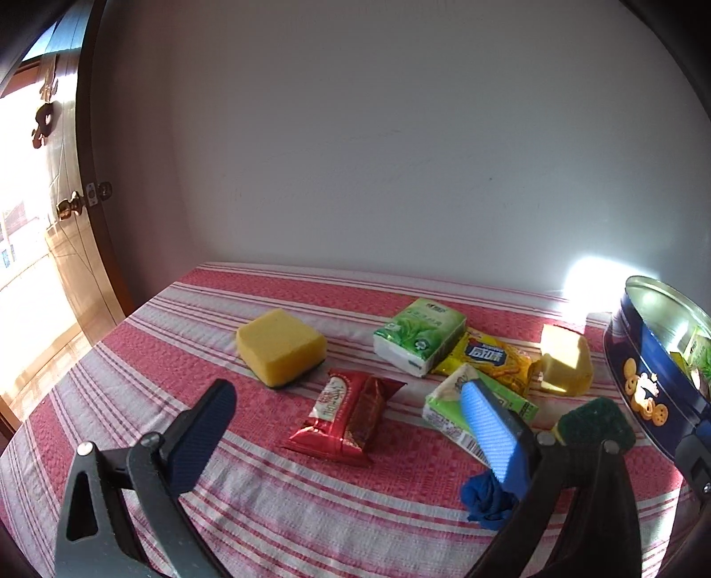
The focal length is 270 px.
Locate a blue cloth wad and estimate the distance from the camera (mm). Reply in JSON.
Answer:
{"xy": [484, 500], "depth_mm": 106}

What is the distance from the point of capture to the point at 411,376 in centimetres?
21.3

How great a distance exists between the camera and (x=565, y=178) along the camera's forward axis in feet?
0.741

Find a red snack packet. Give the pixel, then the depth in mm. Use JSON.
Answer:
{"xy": [347, 418], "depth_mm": 151}

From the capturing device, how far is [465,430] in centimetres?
14.2

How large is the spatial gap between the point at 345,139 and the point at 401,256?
0.577ft

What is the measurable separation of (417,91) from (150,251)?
2.271 feet

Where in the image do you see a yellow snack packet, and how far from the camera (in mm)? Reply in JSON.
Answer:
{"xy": [489, 358], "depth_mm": 195}

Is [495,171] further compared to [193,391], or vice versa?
[495,171]

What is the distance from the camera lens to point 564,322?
249 millimetres

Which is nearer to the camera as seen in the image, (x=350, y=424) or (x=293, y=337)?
(x=350, y=424)

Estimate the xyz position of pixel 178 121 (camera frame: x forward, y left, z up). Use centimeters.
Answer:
(35.3, 31.8, 34.1)

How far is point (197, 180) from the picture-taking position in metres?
0.411

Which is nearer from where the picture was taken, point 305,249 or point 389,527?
point 389,527

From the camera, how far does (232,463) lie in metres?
0.150

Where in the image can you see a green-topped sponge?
(596, 427)

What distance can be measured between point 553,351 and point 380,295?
8.09 inches

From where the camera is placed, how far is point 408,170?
0.302 metres

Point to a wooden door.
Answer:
[58,213]

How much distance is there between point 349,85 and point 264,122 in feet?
0.450

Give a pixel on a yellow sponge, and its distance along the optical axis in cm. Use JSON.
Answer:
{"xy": [279, 344], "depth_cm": 20.8}

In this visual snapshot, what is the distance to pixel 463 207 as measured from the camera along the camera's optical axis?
30.1cm

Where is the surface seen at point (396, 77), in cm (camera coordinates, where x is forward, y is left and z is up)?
(23.9, -5.9, 27.0)
